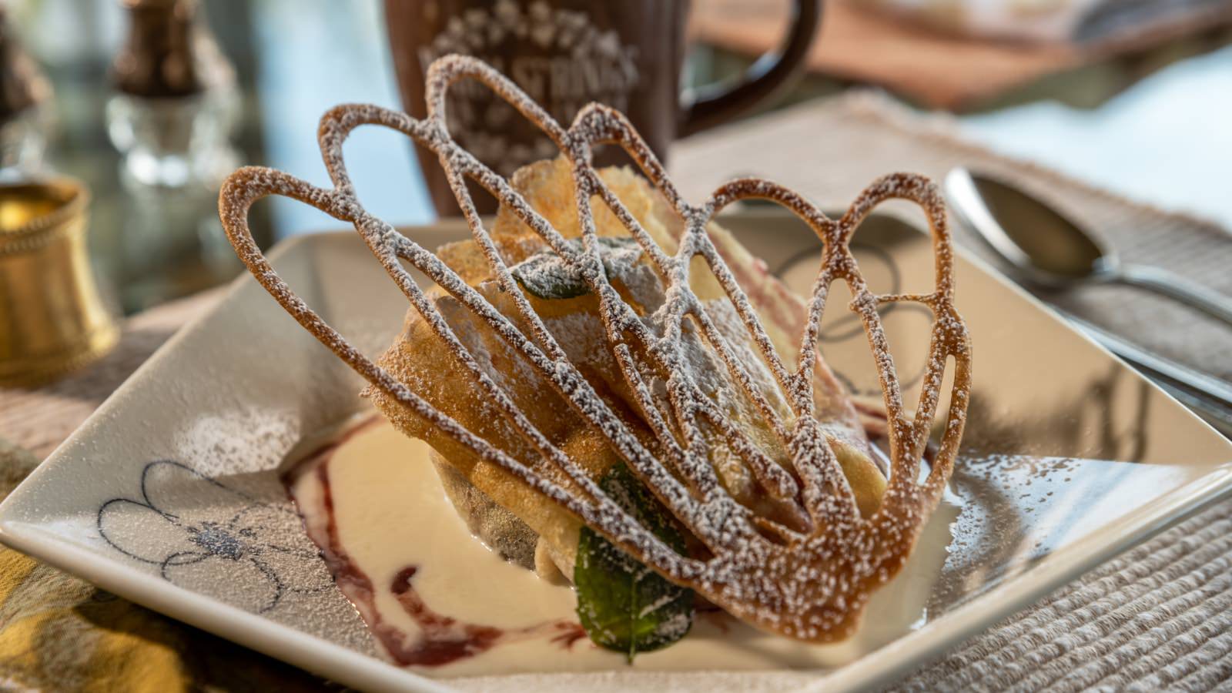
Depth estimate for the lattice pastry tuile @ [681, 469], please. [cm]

25.7 cm.

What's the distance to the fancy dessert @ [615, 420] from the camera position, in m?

0.261 m.

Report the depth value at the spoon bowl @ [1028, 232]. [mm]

409 mm.

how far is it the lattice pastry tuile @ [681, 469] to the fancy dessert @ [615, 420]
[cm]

1.3 cm.

